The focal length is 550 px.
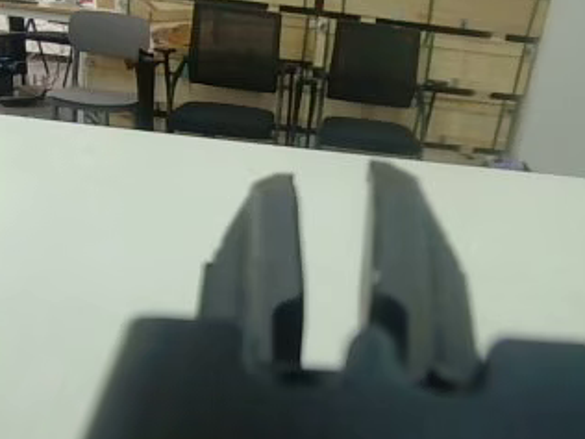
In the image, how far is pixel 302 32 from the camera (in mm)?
2938

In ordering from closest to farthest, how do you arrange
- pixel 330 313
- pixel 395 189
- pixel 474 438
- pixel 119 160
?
pixel 474 438 → pixel 395 189 → pixel 330 313 → pixel 119 160

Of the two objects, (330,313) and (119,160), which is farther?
(119,160)

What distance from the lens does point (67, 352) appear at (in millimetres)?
266

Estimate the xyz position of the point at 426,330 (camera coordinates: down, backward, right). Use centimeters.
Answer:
(1.4, -6.7, 1.7)

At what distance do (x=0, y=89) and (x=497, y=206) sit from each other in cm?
353.6

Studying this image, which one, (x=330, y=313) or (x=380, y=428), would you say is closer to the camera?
(x=380, y=428)

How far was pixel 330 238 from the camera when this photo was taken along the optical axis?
0.430m

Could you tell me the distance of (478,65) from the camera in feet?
9.253

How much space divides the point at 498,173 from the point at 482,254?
0.266m

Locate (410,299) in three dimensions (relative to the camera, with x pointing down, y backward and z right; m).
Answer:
(0.011, -0.072, 0.016)

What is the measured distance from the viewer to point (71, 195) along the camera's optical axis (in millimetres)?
462

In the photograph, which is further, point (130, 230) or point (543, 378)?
point (130, 230)

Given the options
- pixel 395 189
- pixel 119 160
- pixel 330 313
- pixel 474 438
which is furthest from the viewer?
pixel 119 160

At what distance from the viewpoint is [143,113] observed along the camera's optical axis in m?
2.405

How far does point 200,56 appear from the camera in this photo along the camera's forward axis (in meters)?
2.634

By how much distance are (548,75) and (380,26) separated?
856mm

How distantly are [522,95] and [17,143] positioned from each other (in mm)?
2721

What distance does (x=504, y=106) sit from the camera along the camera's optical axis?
2.870 metres

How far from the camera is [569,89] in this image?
2512 mm

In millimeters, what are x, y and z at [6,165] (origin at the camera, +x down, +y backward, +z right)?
(-48, -515, -259)

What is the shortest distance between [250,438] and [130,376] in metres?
0.014

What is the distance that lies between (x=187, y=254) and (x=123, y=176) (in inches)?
6.94
